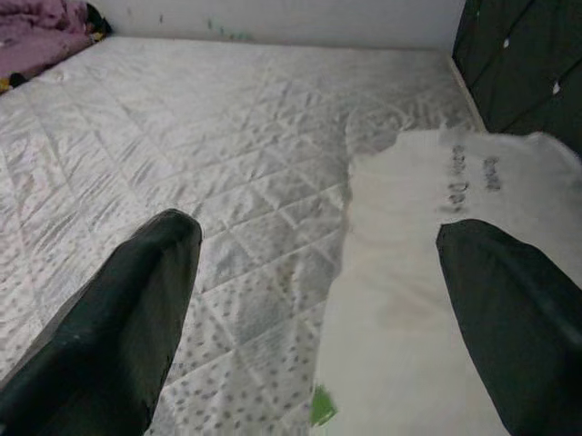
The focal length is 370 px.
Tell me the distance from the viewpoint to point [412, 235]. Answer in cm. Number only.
40.9
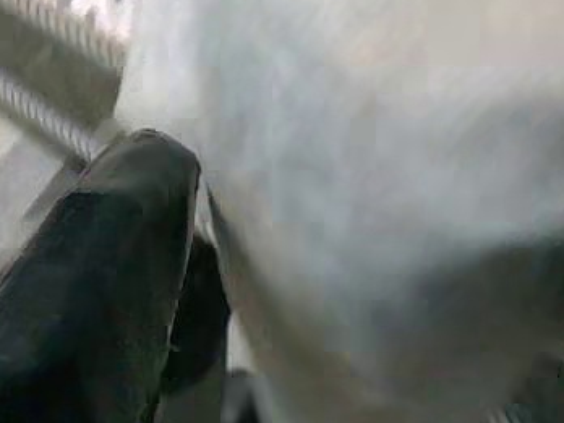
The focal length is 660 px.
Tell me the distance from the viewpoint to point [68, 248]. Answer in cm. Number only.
6.5
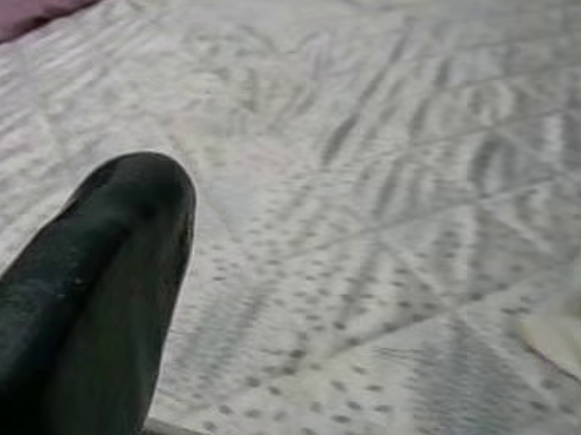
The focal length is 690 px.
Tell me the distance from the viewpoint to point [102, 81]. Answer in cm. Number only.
83.0
